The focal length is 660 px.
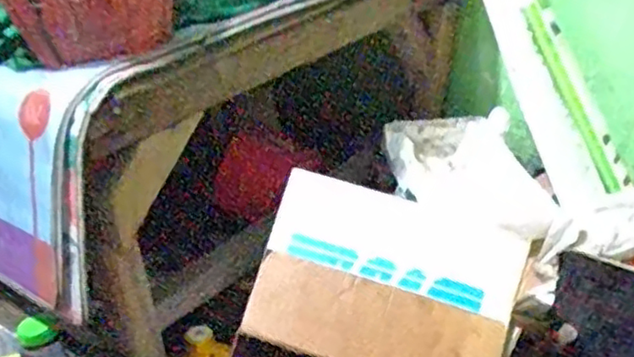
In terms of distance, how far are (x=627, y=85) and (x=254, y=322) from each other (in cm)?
68.7

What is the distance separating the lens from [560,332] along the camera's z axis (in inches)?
31.39

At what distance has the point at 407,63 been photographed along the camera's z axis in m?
1.070

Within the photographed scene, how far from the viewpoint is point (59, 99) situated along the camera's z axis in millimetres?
636

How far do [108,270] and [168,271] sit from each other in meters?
0.098

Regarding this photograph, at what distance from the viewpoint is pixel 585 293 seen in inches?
31.11

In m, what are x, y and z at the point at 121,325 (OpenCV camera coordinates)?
(-0.236, 0.176, 0.763)

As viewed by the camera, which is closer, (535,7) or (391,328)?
(391,328)

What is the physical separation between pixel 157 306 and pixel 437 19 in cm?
62.0

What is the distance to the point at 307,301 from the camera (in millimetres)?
682

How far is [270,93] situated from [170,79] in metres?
0.193

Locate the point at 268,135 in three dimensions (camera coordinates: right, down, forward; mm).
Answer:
(-67, -55, 890)

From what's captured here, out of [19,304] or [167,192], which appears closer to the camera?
[167,192]

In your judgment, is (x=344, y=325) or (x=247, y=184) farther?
(x=247, y=184)

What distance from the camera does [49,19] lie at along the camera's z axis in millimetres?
643

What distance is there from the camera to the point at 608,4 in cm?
99.1

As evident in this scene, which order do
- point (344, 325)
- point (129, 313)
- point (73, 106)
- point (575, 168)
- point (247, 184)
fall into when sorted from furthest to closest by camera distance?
point (575, 168)
point (247, 184)
point (129, 313)
point (344, 325)
point (73, 106)

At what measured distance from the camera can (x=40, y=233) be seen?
664 mm

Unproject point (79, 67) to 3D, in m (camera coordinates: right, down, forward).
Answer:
(-0.234, -0.107, 0.650)

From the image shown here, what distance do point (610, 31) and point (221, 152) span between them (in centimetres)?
59.9

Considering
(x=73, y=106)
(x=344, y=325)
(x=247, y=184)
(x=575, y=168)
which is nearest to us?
(x=73, y=106)

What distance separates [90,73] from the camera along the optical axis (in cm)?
63.7

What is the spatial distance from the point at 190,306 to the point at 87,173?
30.8 centimetres
